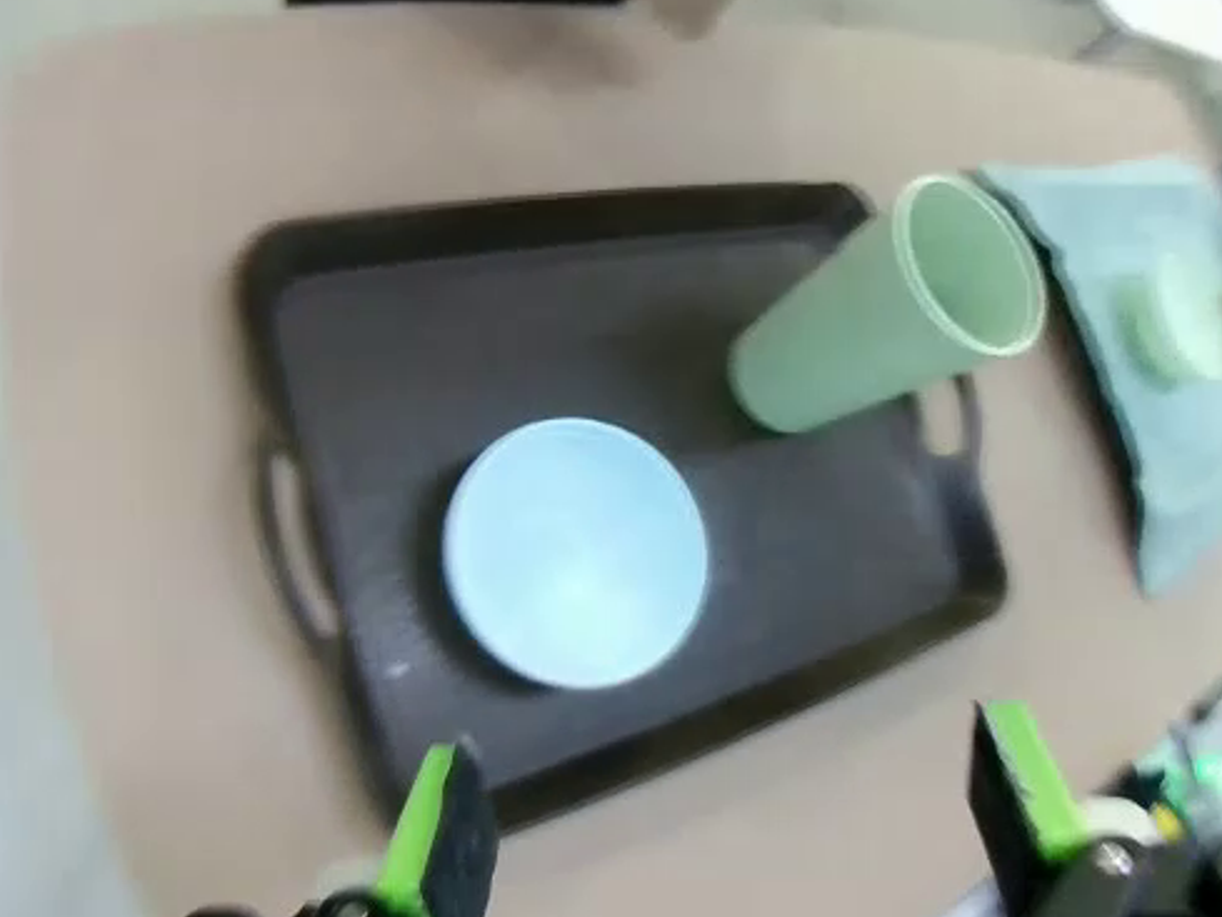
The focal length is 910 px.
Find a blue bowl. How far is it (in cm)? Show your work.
Location: (573, 553)
Edges: (574, 418), (574, 690)
Size in pixels = 690 - 418 = 272 px
True size ≈ 12.3 cm
Distance = focal length × true size / size in pixels = 910 × 12.3 / 272 = 41.2 cm
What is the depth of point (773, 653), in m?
0.494
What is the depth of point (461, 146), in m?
0.493
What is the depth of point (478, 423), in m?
0.444
